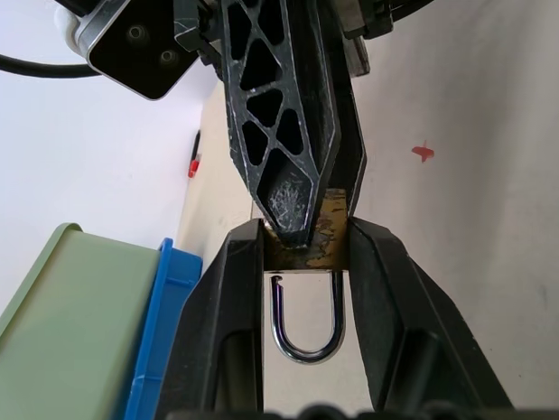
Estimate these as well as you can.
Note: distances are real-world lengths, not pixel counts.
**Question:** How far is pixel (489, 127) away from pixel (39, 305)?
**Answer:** It's about 47.3 centimeters.

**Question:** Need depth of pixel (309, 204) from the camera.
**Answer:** 8.6 centimeters.

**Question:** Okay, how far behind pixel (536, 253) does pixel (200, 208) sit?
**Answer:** About 49.8 centimeters.

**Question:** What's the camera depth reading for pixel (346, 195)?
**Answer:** I'd estimate 10.4 centimeters.

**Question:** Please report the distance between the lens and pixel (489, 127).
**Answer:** Around 15.5 centimeters.

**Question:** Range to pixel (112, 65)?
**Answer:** The depth is 13.7 centimeters.

